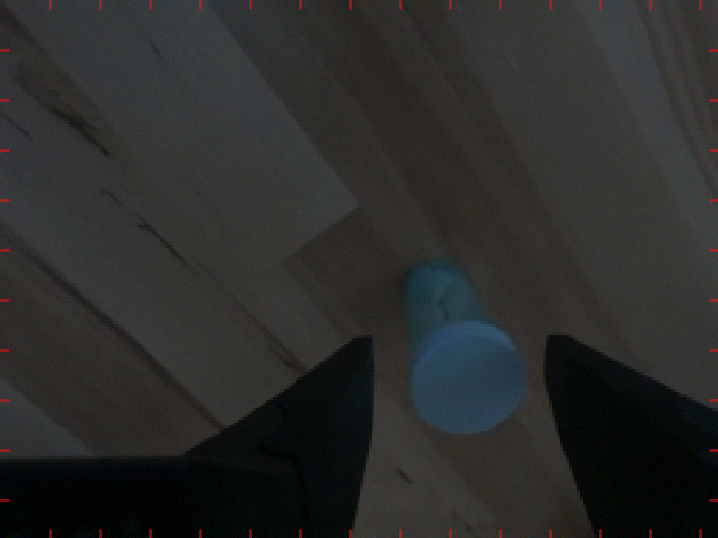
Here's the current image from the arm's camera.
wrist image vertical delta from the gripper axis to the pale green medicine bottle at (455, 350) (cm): up: 1.2
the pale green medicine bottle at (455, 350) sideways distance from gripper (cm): left: 0.4
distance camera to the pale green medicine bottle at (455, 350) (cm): 8.8
